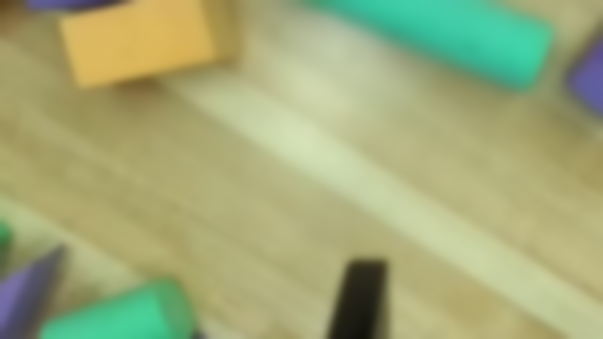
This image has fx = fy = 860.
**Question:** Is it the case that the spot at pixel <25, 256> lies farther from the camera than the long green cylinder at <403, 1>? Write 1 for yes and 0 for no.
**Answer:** 1

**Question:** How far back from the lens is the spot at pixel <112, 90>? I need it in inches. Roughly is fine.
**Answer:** about 20 inches

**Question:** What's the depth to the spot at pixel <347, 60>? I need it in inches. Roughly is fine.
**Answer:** about 19 inches

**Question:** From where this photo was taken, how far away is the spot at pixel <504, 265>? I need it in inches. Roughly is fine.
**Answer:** about 19 inches

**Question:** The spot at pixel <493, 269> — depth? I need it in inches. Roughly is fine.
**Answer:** about 19 inches

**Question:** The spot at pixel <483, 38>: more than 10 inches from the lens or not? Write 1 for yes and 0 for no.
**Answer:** 1

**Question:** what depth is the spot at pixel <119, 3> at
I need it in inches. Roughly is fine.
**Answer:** about 19 inches

